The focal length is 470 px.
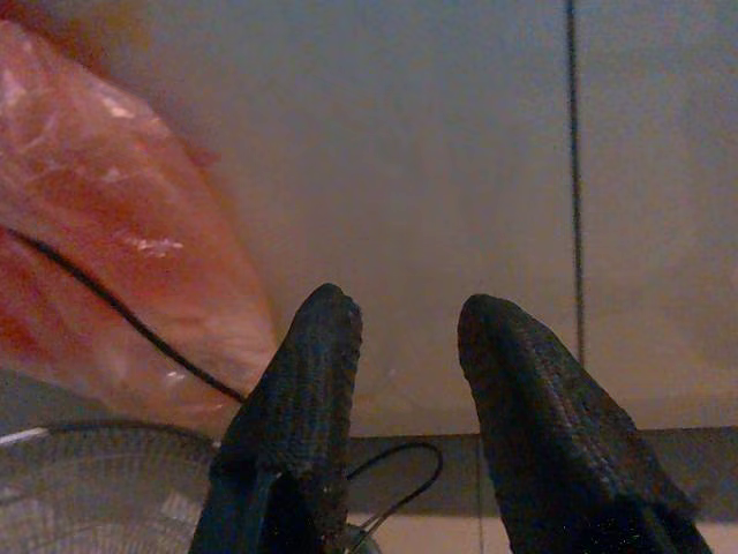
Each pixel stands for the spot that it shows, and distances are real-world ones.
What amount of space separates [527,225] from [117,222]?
0.296 metres

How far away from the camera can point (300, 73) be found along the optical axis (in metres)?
0.288

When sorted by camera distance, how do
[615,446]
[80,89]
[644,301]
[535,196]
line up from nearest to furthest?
[615,446], [80,89], [535,196], [644,301]

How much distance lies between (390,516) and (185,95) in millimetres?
593

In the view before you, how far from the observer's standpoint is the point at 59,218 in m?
0.258

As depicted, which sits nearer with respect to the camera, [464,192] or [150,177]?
[150,177]

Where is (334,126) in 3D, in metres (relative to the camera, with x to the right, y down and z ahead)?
(-0.027, -0.107, 0.318)

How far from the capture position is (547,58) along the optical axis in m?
0.268

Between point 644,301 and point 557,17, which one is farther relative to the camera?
point 644,301

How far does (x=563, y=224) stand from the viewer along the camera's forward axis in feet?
1.226

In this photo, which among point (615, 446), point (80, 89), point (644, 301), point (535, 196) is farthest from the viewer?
point (644, 301)

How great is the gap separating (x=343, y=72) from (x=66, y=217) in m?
0.181

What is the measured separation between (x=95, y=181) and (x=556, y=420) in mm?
273

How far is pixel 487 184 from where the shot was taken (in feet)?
1.140

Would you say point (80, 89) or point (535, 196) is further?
point (535, 196)

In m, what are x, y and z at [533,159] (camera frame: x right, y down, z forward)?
(0.112, -0.086, 0.327)

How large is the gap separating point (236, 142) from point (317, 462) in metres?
0.314

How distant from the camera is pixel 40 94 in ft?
0.763

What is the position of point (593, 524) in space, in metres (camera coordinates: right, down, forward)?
(0.026, 0.029, 0.056)

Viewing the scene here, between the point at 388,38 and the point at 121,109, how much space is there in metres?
0.156

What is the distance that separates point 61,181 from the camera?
0.246 m

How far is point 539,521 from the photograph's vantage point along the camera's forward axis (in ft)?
0.210

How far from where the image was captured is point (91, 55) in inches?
11.02
